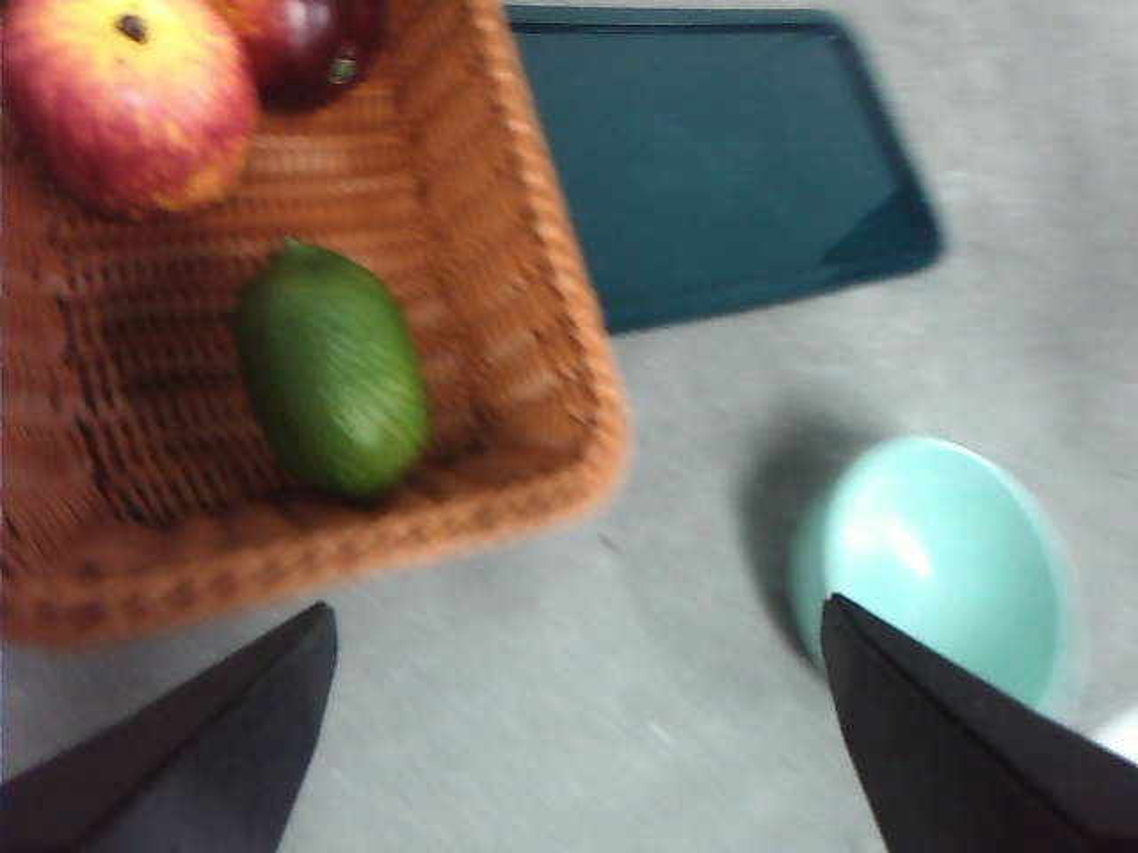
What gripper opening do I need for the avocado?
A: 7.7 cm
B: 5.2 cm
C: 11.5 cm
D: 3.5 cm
B
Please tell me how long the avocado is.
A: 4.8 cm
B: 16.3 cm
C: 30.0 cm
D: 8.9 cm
D
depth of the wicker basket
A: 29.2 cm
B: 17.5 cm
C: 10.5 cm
A
